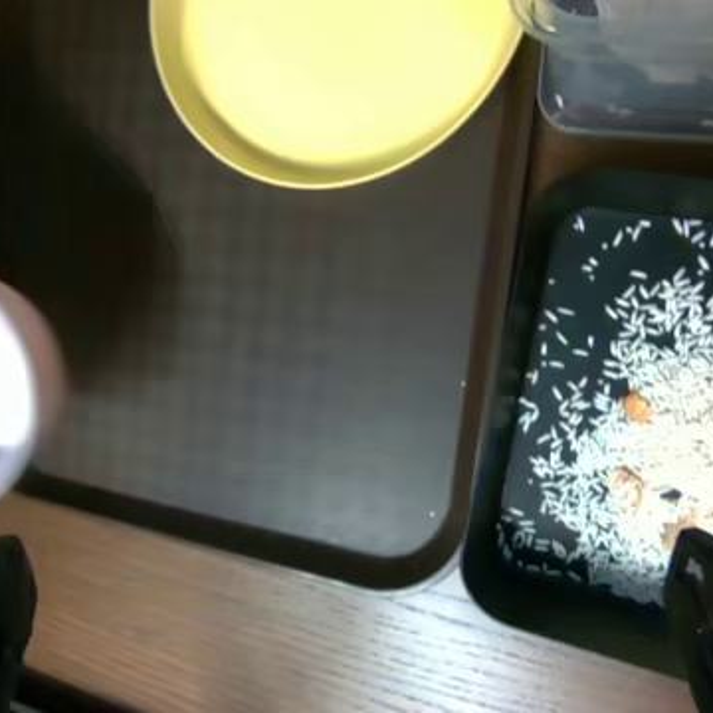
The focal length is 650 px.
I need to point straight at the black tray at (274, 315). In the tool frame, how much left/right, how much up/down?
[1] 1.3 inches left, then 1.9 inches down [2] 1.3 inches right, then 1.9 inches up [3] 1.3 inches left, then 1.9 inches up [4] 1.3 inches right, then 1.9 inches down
[1]
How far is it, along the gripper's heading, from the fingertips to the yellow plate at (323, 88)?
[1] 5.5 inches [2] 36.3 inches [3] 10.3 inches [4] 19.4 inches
[3]
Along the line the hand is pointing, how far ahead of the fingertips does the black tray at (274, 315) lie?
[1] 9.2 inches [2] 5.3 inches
[1]
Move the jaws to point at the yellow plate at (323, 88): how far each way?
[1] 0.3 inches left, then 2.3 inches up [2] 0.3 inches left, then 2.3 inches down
[1]
